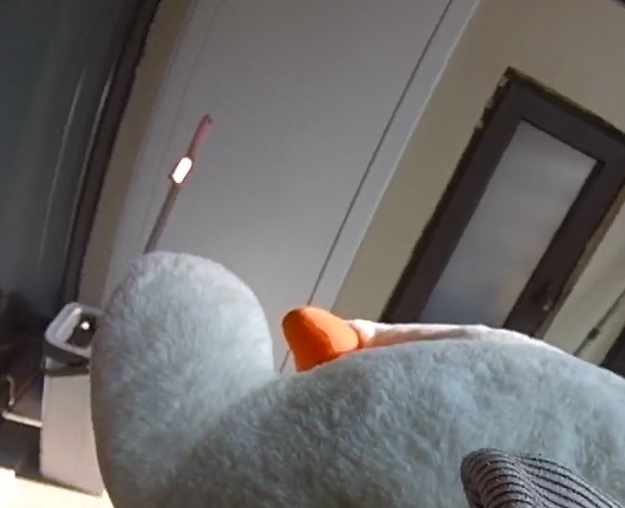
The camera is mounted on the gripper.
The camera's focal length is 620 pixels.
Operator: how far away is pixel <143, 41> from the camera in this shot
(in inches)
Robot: about 57.7 inches
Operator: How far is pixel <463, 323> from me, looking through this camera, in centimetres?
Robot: about 173.1 centimetres
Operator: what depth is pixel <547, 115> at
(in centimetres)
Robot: about 147.4 centimetres
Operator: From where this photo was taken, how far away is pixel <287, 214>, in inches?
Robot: about 63.4 inches
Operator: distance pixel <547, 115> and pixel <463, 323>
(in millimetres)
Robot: about 637 millimetres
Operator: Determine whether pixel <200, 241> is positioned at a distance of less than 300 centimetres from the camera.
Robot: yes
